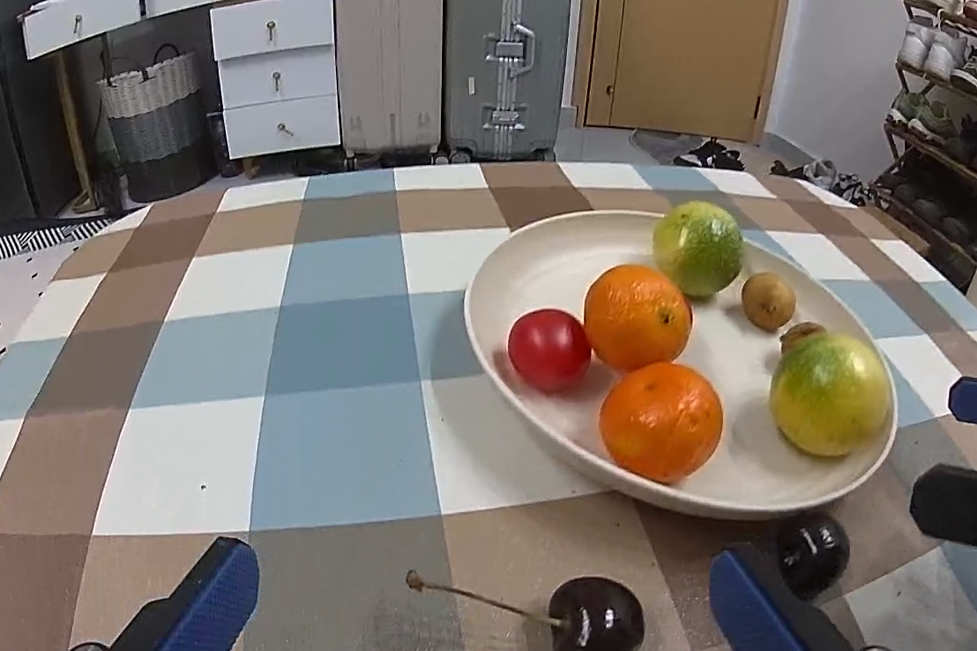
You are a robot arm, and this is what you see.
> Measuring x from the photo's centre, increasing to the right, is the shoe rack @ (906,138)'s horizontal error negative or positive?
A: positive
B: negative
A: positive
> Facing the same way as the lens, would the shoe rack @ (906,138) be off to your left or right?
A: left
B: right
B: right
